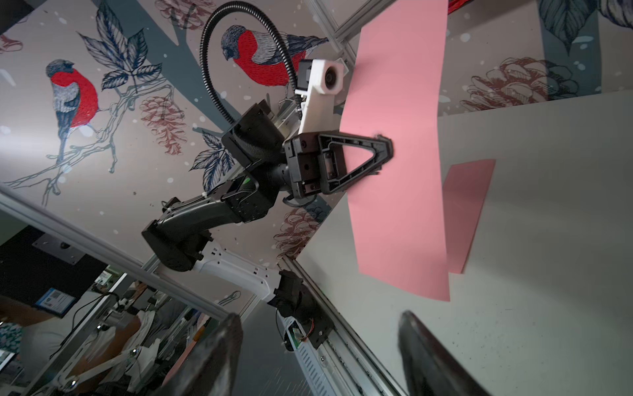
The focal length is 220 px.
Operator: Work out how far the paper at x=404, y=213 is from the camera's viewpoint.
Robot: 8 inches from the camera.
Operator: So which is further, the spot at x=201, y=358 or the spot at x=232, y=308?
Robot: The spot at x=232, y=308.
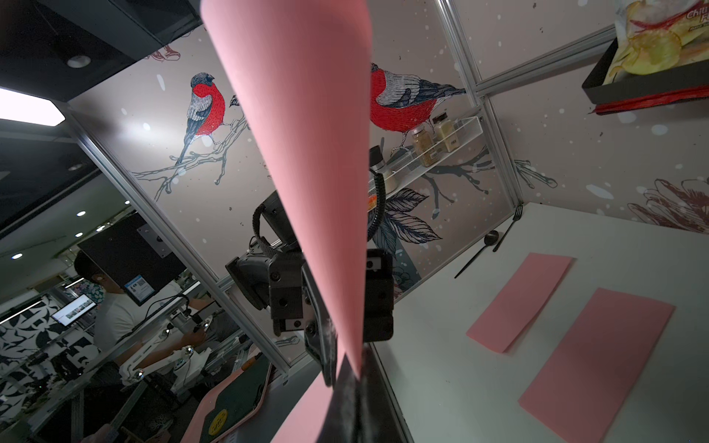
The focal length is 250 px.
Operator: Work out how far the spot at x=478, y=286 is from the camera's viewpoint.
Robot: 28 inches from the camera.
